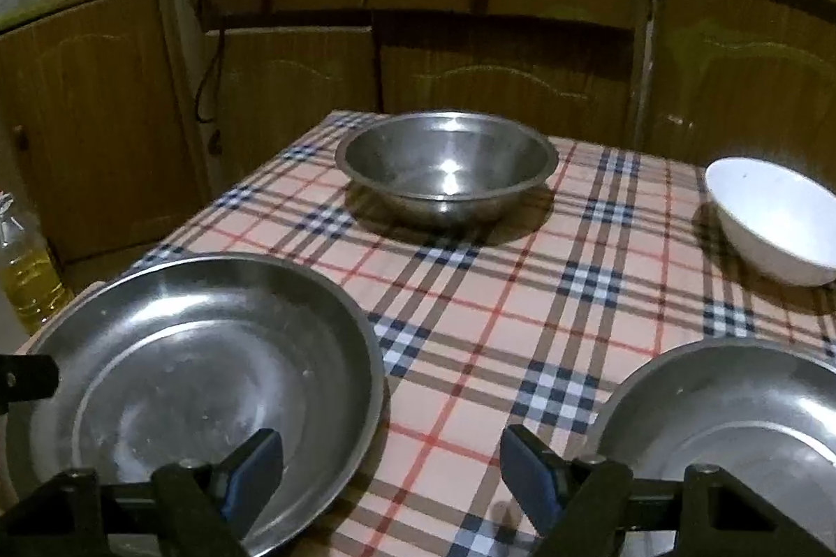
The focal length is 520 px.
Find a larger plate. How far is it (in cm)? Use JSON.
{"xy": [187, 357], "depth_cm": 29.3}
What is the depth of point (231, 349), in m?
0.30
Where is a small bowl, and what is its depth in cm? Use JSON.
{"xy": [443, 168], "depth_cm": 43.4}
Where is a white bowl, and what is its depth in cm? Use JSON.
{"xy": [785, 225], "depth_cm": 34.2}
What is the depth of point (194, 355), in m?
0.29
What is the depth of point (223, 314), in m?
0.31
